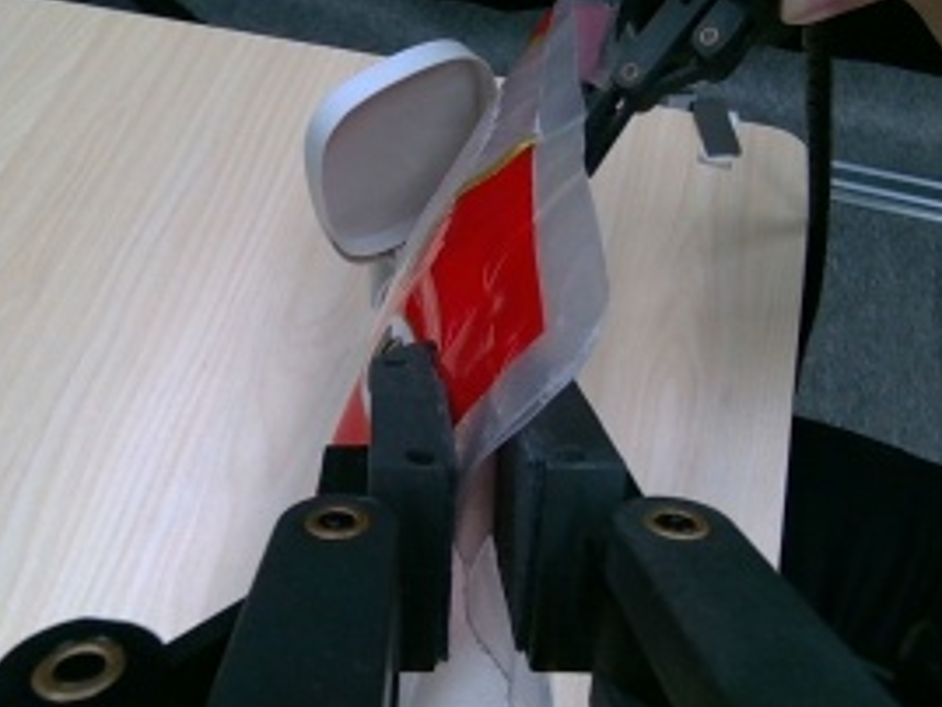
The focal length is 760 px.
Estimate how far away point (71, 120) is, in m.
0.49
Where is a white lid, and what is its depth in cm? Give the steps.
Location: (393, 120)
Edges: (326, 231), (444, 40)
Size in the image = sqrt((444 - 326)**2 + (231 - 40)**2) = 225 px
True size ~ 7.6 cm
Depth = focal length * true size / size in the image = 760 * 7.6 / 225 = 25.7 cm
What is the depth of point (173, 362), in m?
0.41
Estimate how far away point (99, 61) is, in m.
0.51
